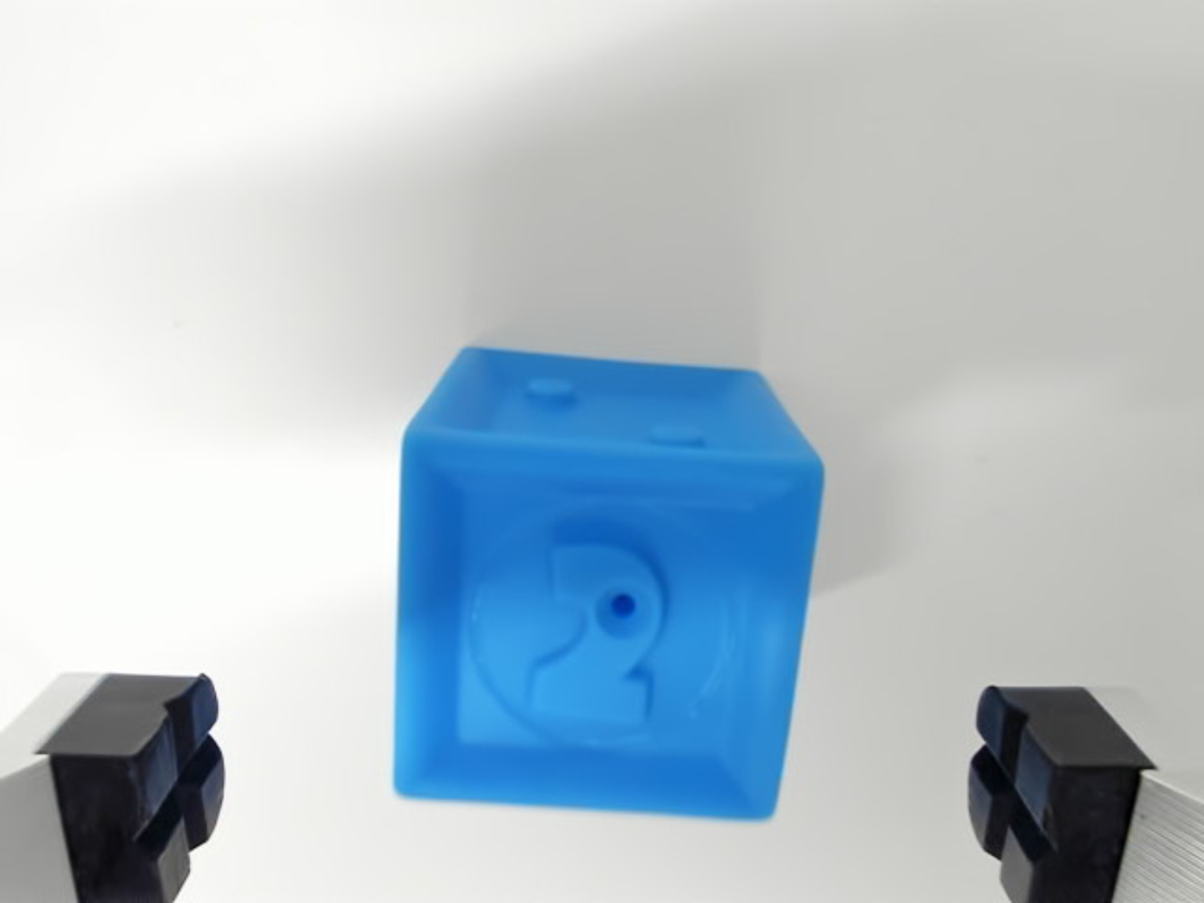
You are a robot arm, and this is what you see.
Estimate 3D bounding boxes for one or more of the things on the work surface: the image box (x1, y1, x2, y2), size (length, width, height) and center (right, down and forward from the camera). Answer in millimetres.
blue toy block: [395, 348, 822, 818], [54, 52, 53], [1, 16, 150] mm

